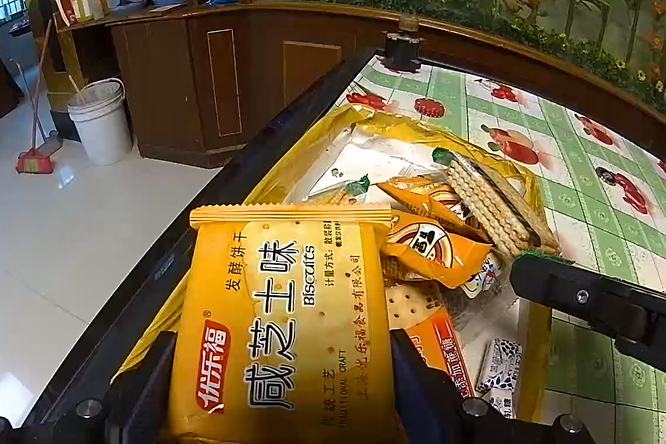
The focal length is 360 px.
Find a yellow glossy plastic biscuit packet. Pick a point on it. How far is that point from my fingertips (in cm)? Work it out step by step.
Where the fingertips would meet: at (280, 335), depth ≈ 13.1 cm
Yellow glossy plastic biscuit packet: at (284, 360), depth ≈ 9.8 cm
Forward = object depth - fingertip depth = 9.8 - 13.1 = -3.3 cm
Right of the fingertips ≈ 0.1 cm
Down from the fingertips ≈ -0.1 cm
Straight-line distance = √(forward² + right² + down²) = √((-3.3)² + 0.1² + (-0.1)²) = 3.3 cm
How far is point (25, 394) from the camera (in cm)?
85.1
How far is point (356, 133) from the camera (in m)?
0.310
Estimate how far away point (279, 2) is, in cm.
110.5
